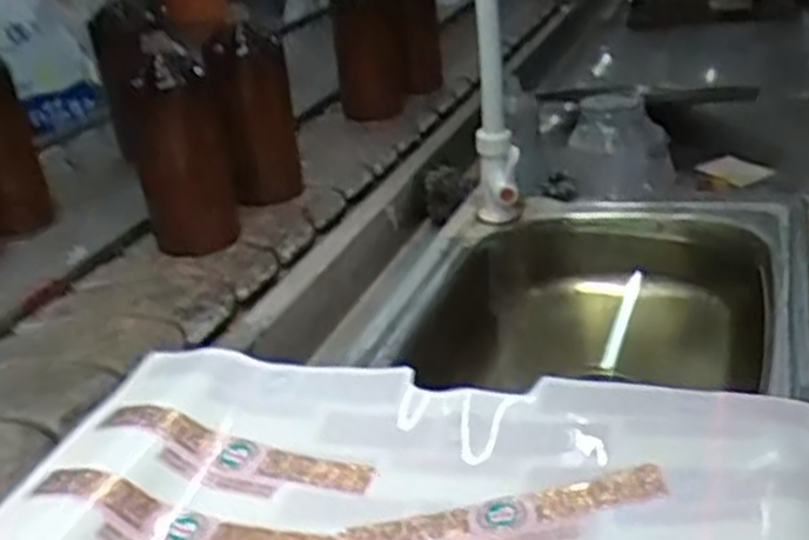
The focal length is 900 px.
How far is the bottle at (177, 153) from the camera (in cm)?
82.5
